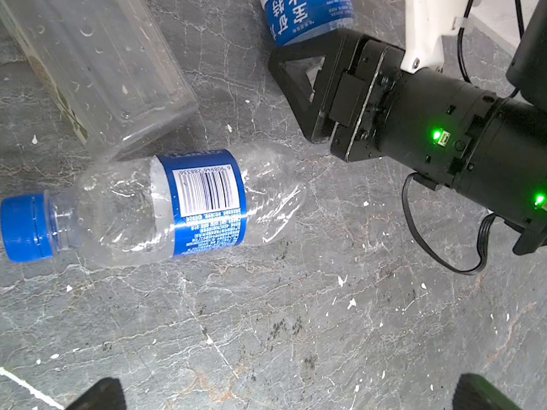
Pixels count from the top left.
> If only the right half of the picture were kept, would the blue-capped bottle seen at x=147, y=207 be cropped out?
[1] yes
[2] no
[1] yes
> If the camera pans left, does the blue-capped bottle seen at x=147, y=207 leave the frame later or earlier than whatever is at the centre right now?
[1] later
[2] earlier
[1] later
